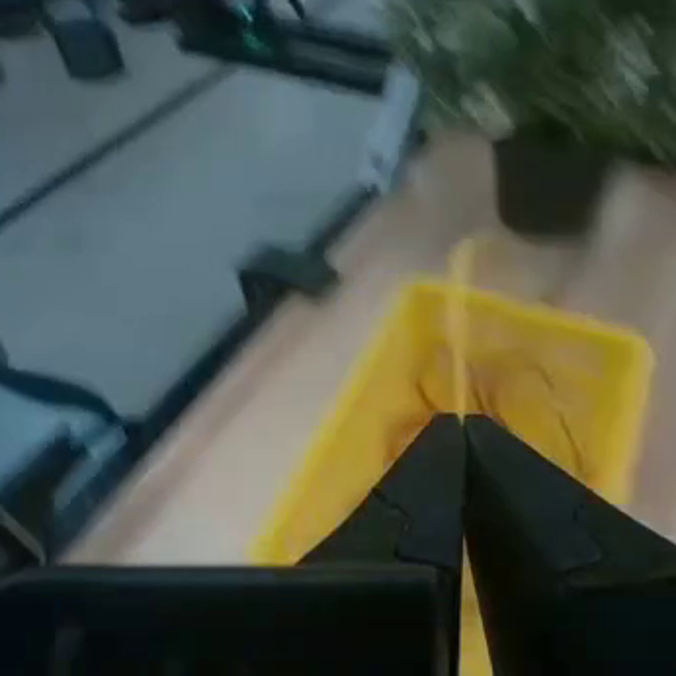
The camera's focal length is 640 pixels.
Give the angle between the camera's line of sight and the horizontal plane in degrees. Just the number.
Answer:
48
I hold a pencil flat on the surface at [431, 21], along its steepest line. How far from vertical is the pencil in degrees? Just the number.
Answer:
28
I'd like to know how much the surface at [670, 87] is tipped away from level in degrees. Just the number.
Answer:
62
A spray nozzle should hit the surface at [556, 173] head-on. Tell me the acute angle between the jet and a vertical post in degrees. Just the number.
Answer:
73
